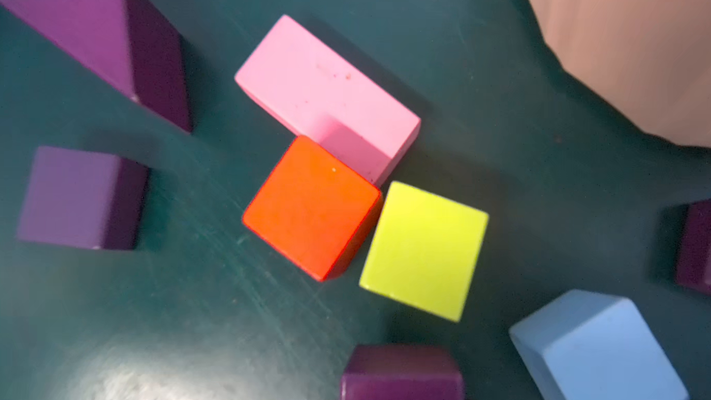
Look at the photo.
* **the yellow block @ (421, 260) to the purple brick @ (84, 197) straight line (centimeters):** 11.2
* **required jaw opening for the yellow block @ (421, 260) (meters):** 0.029
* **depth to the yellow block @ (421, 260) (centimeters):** 9.7
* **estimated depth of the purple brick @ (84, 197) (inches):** 4.5
